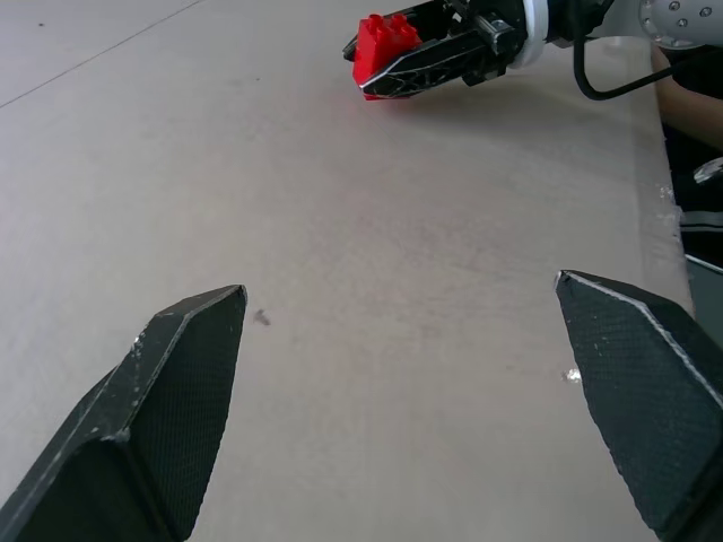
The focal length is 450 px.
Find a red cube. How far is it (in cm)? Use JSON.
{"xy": [384, 51], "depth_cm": 26.0}
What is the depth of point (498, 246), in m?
0.22
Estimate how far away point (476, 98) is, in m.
0.31
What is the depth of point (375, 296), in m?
0.19
